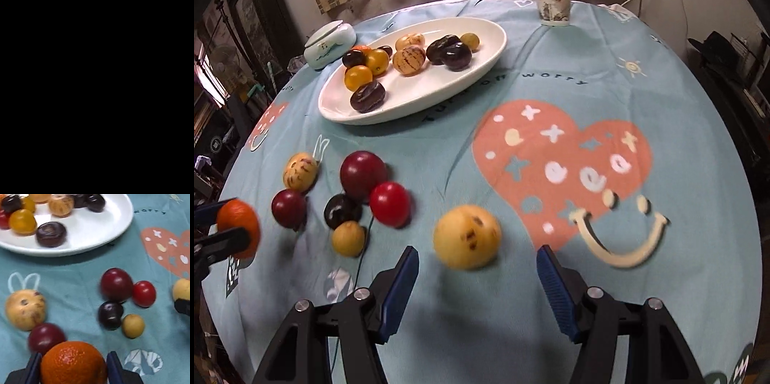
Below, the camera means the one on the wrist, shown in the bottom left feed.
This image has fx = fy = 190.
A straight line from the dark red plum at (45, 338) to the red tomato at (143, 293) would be 12 cm long.
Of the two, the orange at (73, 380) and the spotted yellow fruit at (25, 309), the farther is the spotted yellow fruit.
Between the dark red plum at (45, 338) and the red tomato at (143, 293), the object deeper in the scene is the red tomato.
